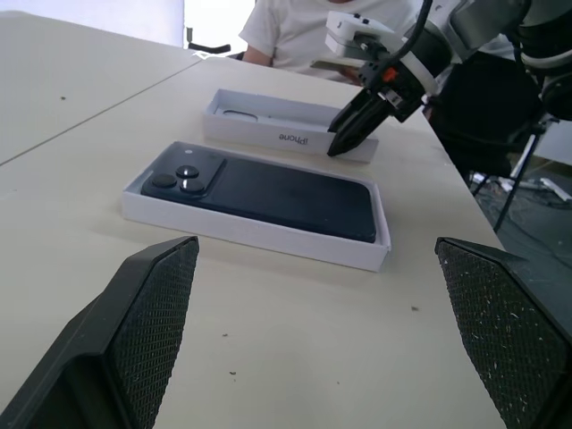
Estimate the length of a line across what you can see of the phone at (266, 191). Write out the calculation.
True size ≈ 16.1 cm
Opposite edges: (154, 167), (373, 215)
Apparent size = sqrt((373 - 154)^2 + (215 - 167)^2) = 224 px
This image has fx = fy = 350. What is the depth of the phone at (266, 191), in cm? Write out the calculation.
Depth = focal length * true size / apparent size = 350 * 16.1 / 224 = 25.2 cm
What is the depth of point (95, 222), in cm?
23.6
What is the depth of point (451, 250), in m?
0.094
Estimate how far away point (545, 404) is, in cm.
6.2
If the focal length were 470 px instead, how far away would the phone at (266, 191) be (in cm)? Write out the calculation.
Depth = focal length * true size / apparent size = 470 * 16.1 / 224 = 33.8 cm
